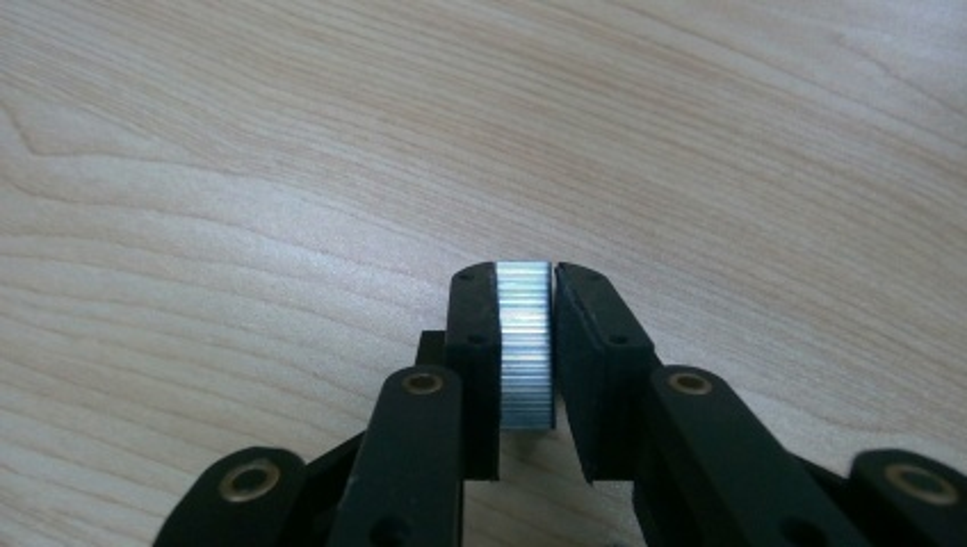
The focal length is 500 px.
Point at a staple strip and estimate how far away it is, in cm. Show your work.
Position in the image: (525, 347)
Endpoints: (523, 263), (526, 429)
Size in the image = √((526 − 523)² + (429 − 263)²) = 166 px
Physical size ≈ 3.1 cm
Distance = focal length × physical size ÷ size in the image = 500 × 3.1 ÷ 166 = 9.3 cm
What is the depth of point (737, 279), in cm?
11.6
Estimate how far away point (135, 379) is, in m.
0.116
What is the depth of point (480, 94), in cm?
13.2
